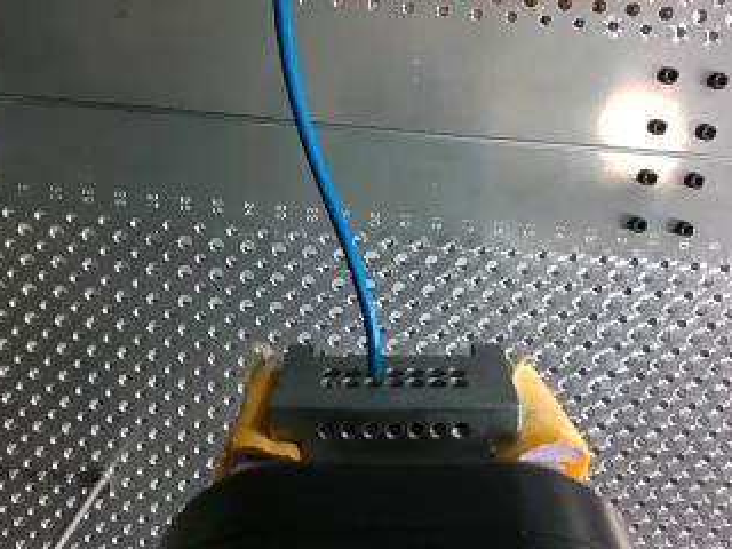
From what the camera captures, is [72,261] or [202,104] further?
[72,261]

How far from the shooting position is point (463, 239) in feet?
1.451

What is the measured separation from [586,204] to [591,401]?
13.9cm

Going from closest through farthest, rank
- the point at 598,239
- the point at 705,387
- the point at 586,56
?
1. the point at 586,56
2. the point at 598,239
3. the point at 705,387

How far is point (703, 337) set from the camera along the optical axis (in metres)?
0.459

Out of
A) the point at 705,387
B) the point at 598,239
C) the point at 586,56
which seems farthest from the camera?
the point at 705,387

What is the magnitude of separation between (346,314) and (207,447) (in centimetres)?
14.1

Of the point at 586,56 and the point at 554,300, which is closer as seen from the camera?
the point at 586,56

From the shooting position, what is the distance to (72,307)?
0.459 meters

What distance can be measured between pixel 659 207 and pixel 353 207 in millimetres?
194

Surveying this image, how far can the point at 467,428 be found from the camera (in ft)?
0.361

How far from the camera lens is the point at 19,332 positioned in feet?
1.530

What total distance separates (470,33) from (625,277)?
185mm

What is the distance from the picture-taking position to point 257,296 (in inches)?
17.92

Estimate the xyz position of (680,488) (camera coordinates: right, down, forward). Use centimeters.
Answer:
(22.8, 15.5, 49.2)

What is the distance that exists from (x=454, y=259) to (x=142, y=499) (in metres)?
0.284

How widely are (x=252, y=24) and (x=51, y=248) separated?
19.1cm

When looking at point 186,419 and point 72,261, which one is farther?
point 186,419

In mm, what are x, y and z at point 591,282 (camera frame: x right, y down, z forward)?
(148, 5, 449)

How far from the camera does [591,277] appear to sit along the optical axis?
1.470 ft

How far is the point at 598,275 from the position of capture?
0.448 m

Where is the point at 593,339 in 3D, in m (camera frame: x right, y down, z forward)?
(0.154, 0.044, 0.461)

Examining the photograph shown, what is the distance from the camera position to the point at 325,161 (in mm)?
429
